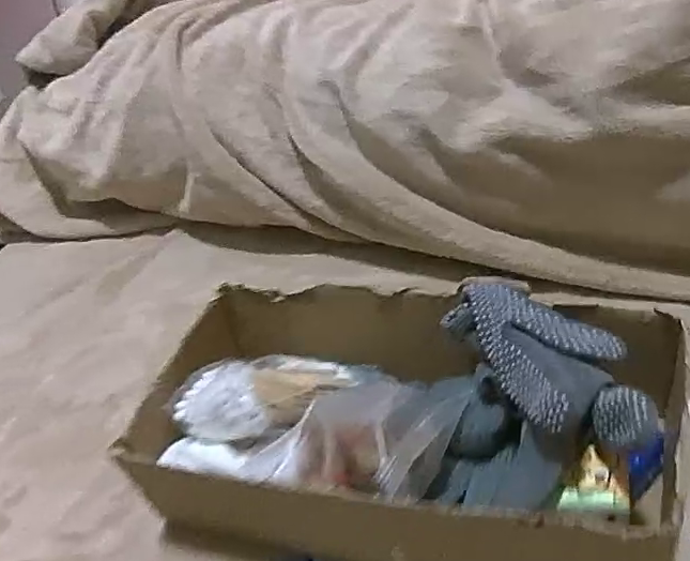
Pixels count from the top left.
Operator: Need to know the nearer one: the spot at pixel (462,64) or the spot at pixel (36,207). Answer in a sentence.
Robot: Comparing how far the spot at pixel (462,64) and the spot at pixel (36,207) are from the camera, the nearer is the spot at pixel (462,64).
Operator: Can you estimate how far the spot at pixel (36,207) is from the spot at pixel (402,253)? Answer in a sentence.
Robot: A straight line from the spot at pixel (402,253) to the spot at pixel (36,207) would be 18.3 inches long.
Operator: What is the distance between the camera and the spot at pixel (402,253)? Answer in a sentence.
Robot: The spot at pixel (402,253) appears at a camera distance of 19.2 inches.
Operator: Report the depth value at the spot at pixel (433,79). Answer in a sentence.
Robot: The spot at pixel (433,79) is at a depth of 16.9 inches.
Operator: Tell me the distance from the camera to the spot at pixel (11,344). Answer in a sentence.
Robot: Measured from the camera, the spot at pixel (11,344) is 21.1 inches away.
